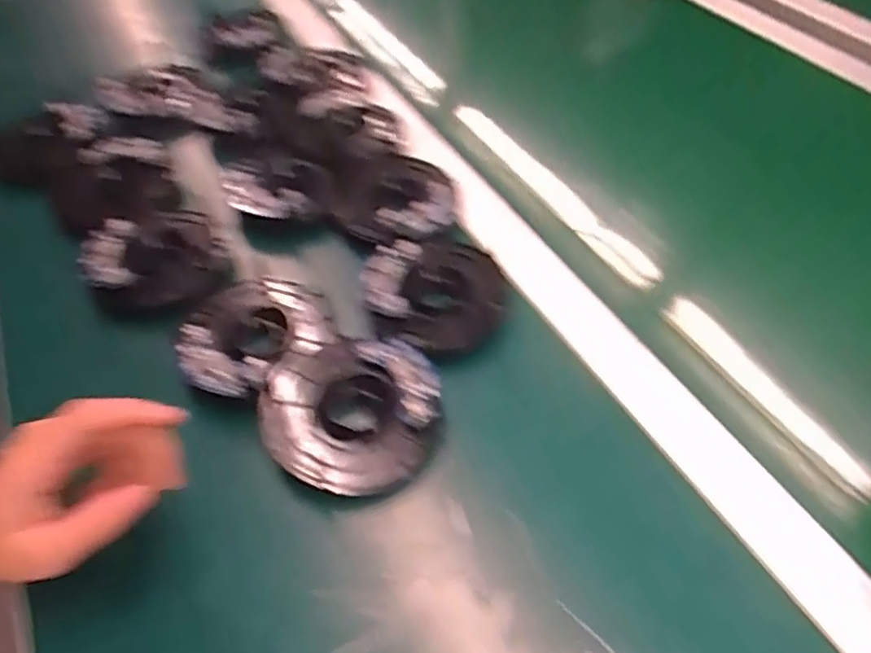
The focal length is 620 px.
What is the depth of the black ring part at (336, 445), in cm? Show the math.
Edge pixels: (257, 417), (442, 417)
Actual size ≈ 11.1 cm
Apparent size = 442 − 257 = 185 px
Distance from the camera = focal length × actual size / apparent size = 620 × 11.1 / 185 = 37.2 cm
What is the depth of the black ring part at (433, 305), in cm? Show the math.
Edge pixels: (362, 293), (507, 293)
Actual size ≈ 10.0 cm
Apparent size = 507 − 362 = 145 px
Distance from the camera = focal length × actual size / apparent size = 620 × 10.0 / 145 = 42.8 cm
